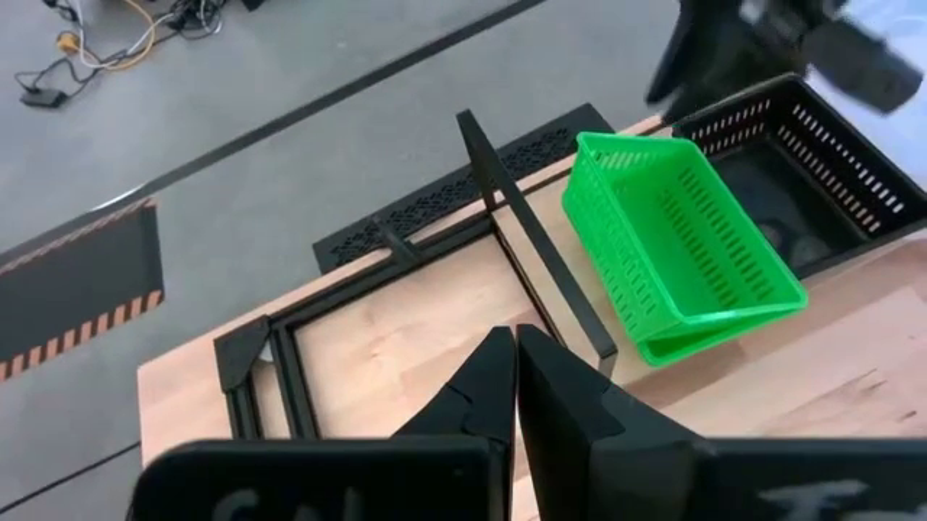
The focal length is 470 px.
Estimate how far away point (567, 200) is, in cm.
36.3
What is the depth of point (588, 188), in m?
0.331
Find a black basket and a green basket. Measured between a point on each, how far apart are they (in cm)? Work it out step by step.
Black basket: pixel (832, 201), depth: about 39.4 cm
Green basket: pixel (700, 281), depth: about 36.0 cm
Difference across the image: about 14.6 cm
Depth difference = 39.4 - 36.0 = 3.4 cm
Total distance = sqrt(difference across the image^2 + depth difference^2) = sqrt(14.6^2 + 3.4^2) = 15.0 cm
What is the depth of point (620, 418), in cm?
6.3
